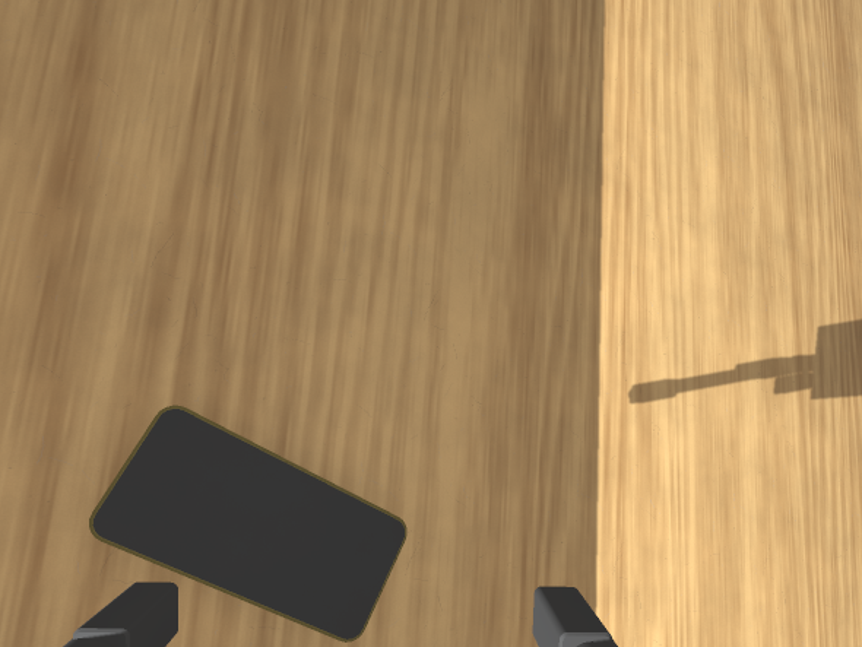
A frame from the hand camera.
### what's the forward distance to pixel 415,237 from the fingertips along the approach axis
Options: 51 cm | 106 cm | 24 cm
24 cm

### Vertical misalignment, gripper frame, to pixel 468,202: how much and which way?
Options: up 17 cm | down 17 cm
up 17 cm

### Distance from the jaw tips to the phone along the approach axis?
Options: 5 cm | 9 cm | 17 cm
17 cm

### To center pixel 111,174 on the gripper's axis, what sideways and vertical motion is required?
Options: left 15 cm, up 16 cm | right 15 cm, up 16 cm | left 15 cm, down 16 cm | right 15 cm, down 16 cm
left 15 cm, up 16 cm

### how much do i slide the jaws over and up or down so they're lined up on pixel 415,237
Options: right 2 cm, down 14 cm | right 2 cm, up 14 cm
right 2 cm, up 14 cm

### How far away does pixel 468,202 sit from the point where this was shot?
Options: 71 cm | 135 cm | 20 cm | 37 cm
37 cm

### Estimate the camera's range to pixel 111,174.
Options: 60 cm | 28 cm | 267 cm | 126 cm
28 cm

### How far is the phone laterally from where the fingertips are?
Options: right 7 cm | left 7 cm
left 7 cm

